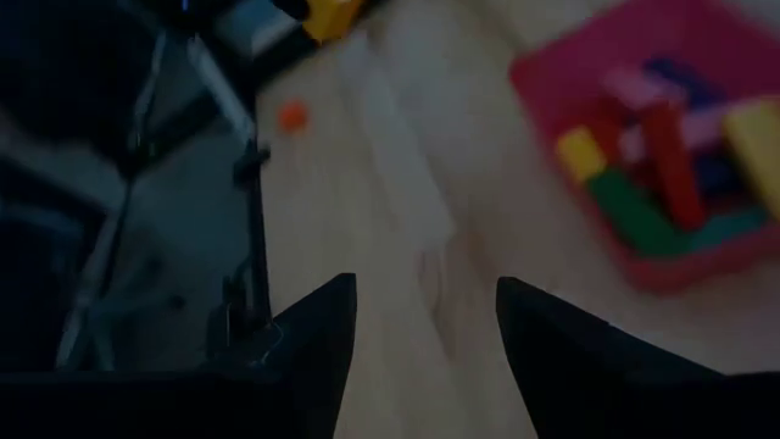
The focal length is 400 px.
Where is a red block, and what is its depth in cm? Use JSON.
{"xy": [662, 116], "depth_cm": 22.5}
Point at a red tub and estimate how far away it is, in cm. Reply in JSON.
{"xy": [691, 31], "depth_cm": 26.6}
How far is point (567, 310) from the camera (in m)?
0.08
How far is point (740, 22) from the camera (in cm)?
22.9
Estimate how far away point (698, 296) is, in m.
0.23
